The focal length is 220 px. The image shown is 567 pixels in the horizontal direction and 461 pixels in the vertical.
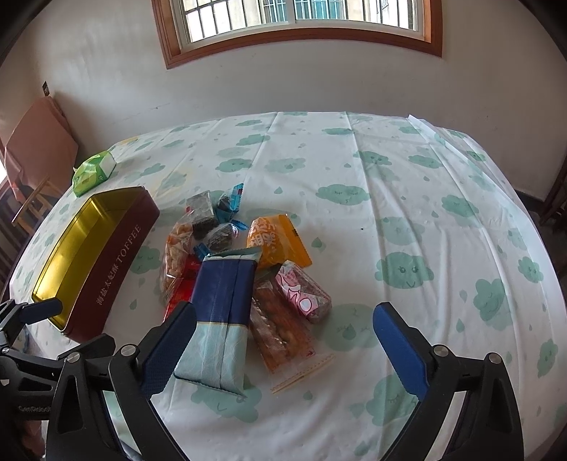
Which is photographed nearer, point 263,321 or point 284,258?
point 263,321

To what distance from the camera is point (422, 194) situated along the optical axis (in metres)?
0.28

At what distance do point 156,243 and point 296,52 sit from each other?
112.0 cm

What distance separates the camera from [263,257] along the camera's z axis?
0.662 ft

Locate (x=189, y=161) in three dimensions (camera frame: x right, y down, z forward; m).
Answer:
(-0.190, -0.142, 0.411)

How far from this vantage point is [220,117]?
1203 mm

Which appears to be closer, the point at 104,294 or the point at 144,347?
the point at 144,347

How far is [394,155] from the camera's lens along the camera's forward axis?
350 millimetres

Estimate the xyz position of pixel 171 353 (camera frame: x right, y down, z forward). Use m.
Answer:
(-0.047, 0.051, 0.074)

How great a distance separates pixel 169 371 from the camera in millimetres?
70

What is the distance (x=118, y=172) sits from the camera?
1.513 feet

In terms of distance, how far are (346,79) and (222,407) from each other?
126.5 centimetres

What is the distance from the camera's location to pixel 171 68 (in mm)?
973

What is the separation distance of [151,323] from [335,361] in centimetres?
18.5

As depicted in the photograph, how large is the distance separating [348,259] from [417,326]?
0.319 ft

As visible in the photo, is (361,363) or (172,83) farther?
(172,83)

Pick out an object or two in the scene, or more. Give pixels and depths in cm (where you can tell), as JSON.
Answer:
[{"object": "green tissue pack", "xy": [94, 173]}, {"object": "orange packet", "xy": [276, 240], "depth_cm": 21.1}, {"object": "pink packet", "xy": [301, 291], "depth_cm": 16.9}, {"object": "cloud-print tablecloth", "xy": [410, 219], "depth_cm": 24.7}, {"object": "open toffee tin", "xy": [102, 258], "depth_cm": 19.8}]

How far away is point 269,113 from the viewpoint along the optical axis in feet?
1.79
